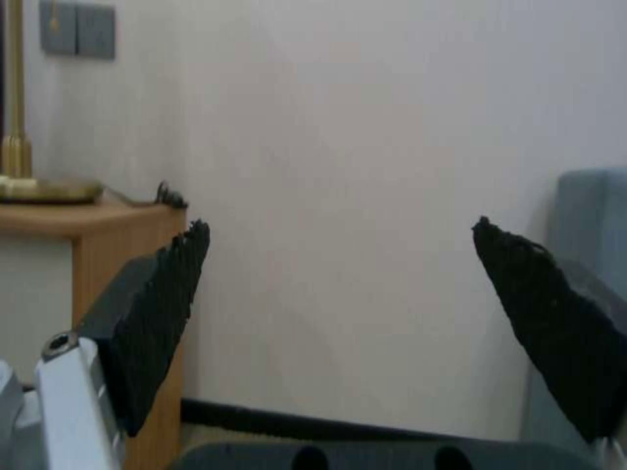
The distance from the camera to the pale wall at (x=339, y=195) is 74.2cm.
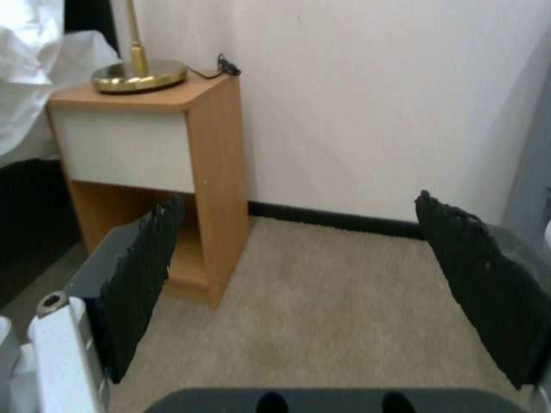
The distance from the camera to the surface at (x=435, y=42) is 73.8cm.
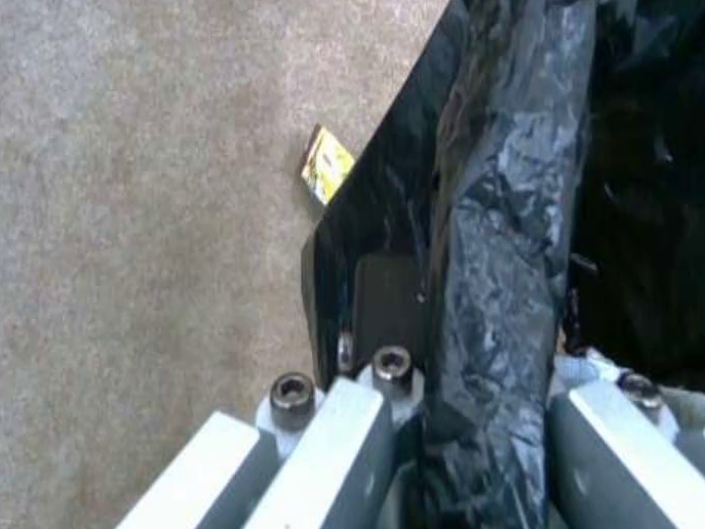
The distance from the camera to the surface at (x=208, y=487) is 7.5cm.
